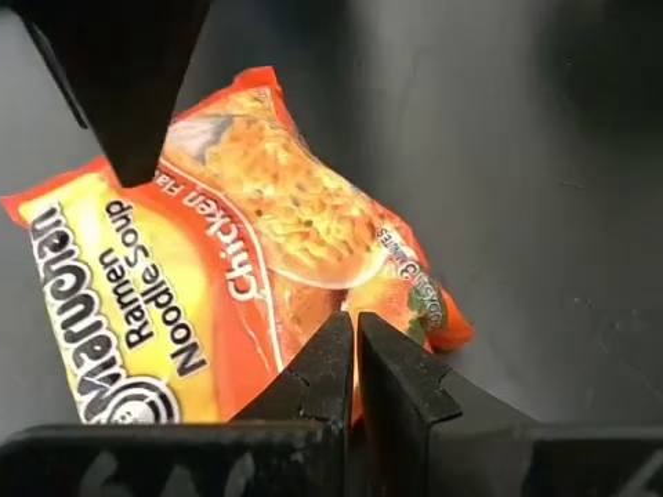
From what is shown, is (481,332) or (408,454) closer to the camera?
(408,454)

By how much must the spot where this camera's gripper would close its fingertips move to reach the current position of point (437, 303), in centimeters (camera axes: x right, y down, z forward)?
(2.5, -0.4, 2.0)

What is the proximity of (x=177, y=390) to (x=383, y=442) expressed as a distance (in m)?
0.067

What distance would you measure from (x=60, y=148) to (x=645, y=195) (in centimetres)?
25.6

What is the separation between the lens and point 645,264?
14.3 centimetres

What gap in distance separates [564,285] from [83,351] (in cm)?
15.0

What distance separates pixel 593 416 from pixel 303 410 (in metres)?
0.105

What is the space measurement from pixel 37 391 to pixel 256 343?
100 millimetres

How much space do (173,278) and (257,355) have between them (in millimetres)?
38

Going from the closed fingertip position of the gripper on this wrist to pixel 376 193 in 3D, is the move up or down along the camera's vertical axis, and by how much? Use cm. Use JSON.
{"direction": "up", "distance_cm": 4.1}

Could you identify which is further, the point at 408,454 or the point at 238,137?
the point at 238,137

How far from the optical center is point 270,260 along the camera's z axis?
13.5 cm

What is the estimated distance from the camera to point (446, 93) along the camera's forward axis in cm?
19.0

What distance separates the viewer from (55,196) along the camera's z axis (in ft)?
0.519

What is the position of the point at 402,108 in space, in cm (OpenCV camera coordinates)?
(3.0, -5.9, 19.1)

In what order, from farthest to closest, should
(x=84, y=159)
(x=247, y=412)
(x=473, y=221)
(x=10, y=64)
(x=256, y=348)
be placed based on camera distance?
(x=10, y=64) > (x=84, y=159) > (x=473, y=221) > (x=256, y=348) > (x=247, y=412)

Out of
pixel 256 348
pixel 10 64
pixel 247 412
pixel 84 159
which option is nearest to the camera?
pixel 247 412

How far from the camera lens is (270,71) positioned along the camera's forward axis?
0.190m

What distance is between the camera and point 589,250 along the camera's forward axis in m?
0.149

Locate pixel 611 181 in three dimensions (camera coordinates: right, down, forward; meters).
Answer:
(0.097, -0.023, 0.158)

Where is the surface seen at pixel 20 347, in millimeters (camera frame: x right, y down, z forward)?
(-125, 40, 172)

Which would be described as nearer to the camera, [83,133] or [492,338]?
[492,338]

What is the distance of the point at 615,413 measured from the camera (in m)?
0.126

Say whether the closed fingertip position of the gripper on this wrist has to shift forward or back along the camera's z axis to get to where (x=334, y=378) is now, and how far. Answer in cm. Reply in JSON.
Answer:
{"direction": "back", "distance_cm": 4.0}

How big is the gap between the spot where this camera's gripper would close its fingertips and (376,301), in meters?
0.021

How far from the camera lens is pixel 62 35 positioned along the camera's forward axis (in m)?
0.102

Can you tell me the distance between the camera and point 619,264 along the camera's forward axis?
5.70 inches
